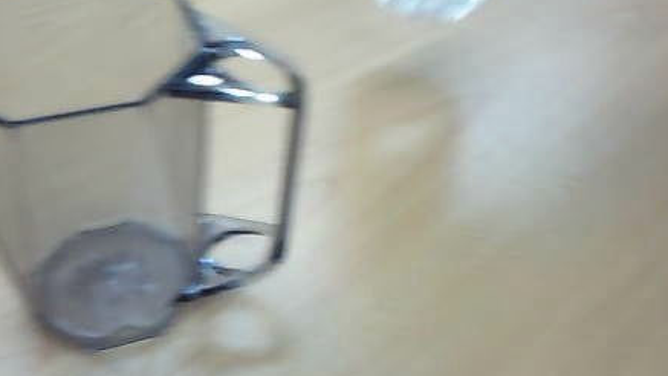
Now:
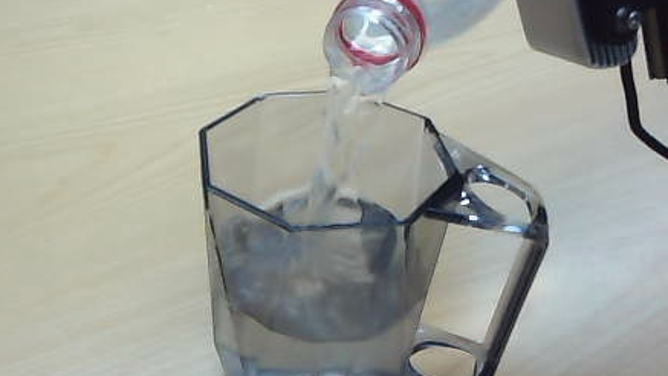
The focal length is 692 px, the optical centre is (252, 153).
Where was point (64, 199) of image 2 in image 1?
out of view
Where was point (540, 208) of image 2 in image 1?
[300, 77]
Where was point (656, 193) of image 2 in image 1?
[459, 59]
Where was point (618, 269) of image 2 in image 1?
[421, 136]
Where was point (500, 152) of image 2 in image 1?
[314, 37]
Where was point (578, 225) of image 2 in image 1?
[386, 99]
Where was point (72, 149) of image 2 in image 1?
out of view
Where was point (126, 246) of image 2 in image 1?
out of view
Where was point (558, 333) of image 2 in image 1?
[363, 204]
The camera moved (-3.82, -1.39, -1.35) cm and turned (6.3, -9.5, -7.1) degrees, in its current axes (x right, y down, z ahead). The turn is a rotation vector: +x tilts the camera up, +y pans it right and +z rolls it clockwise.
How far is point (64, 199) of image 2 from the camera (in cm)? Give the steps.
Match in image 1: out of view, so can't triangulate
Depth ≈ 36.5 cm
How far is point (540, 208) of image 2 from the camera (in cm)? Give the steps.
Match in image 1: (300, 77)
Lens distortion: small
Without the rotation = (300, 77) rotated by (-6.3, 9.5, 7.1) degrees = (422, 166)
Disparity in x = 422 − 540 = -118 px
Pixels from centre = 422 − 252 = 170 px
Depth = (focal length × move right − pixels from centre × move ahead) ÷ disparity = (692 × (-3.82) − 170 × (-1.35)) ÷ (-118) = (-2643.44 − (-229.5)) ÷ (-118) = -2413.94 ÷ (-118) = 20.5 cm
